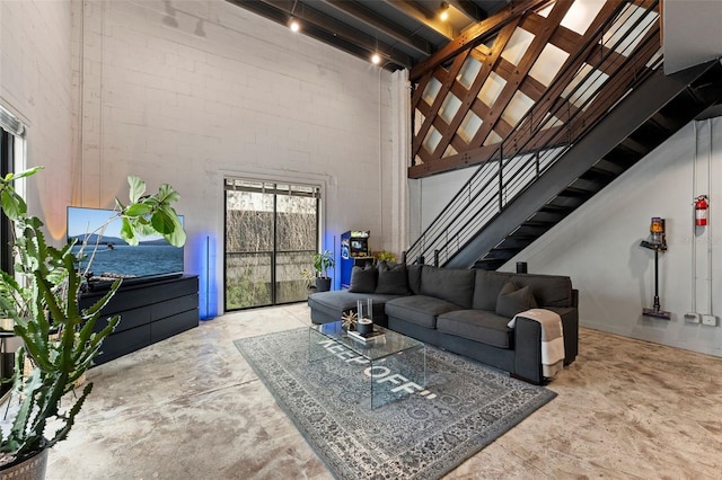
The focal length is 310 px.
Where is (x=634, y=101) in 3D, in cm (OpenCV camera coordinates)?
(265, -134, 304)

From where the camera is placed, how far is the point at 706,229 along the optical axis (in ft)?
11.6

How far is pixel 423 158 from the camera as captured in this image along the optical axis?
6828mm

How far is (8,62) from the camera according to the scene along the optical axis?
2459 millimetres

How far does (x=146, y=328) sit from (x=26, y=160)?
6.74 feet

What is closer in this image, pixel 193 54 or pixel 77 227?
pixel 77 227

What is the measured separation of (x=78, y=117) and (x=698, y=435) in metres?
7.03

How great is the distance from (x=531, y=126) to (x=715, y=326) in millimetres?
3297

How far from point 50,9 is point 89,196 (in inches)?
84.0

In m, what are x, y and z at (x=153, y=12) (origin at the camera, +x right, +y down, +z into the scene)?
(-3.11, -3.42, 4.72)

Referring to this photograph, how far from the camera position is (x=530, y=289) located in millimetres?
3301

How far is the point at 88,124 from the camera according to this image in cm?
430

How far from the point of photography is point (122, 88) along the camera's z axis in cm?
452

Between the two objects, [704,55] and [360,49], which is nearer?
[704,55]

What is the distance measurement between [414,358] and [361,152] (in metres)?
4.80

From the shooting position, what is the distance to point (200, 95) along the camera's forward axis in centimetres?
508

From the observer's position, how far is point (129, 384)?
9.20ft

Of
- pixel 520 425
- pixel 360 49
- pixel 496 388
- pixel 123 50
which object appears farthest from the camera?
pixel 360 49

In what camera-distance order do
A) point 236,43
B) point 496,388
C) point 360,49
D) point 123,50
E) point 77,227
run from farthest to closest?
1. point 360,49
2. point 236,43
3. point 123,50
4. point 77,227
5. point 496,388

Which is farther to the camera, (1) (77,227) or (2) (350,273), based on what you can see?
(2) (350,273)

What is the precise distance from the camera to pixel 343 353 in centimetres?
346

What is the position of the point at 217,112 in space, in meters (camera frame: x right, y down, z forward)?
(-2.39, -2.13, 5.22)

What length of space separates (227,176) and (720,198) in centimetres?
654
